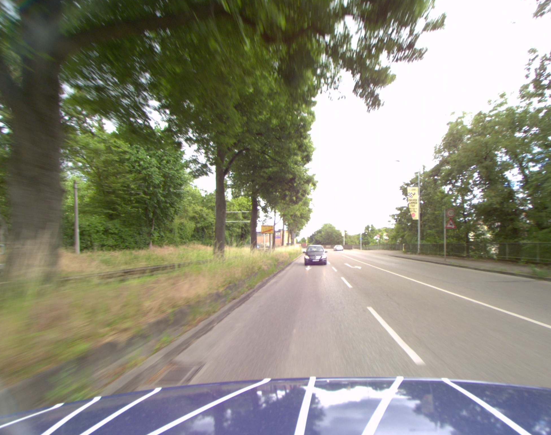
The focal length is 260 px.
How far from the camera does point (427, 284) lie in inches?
361

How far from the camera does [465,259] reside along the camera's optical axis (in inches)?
680

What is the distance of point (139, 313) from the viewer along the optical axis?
4.62 metres

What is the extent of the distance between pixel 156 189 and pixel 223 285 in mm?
23623

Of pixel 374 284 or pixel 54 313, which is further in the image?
pixel 374 284

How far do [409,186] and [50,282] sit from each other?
32.7 meters

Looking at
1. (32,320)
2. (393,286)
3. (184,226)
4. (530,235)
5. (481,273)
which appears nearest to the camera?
(32,320)

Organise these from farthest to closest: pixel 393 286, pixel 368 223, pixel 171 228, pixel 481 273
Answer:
pixel 368 223
pixel 171 228
pixel 481 273
pixel 393 286

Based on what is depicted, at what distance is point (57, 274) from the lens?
4844mm

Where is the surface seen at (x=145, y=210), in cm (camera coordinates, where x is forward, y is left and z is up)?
(2907, 1291, 55)

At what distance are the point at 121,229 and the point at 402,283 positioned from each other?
24482mm

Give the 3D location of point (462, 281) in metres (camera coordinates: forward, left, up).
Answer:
(9.40, -7.74, -2.59)

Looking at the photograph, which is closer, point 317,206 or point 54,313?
point 54,313

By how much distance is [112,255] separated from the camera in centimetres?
2338

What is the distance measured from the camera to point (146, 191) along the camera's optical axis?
1045 inches

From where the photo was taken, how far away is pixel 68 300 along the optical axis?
4.11 meters

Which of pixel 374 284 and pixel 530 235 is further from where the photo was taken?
pixel 530 235

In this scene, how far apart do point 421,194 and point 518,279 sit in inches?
874

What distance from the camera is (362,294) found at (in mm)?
7767

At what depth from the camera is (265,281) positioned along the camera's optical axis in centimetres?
1112

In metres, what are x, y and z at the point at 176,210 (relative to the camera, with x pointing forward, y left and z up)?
(32.44, 11.10, 0.66)

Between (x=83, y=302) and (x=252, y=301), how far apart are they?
15.3ft

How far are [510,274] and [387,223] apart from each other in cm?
4885
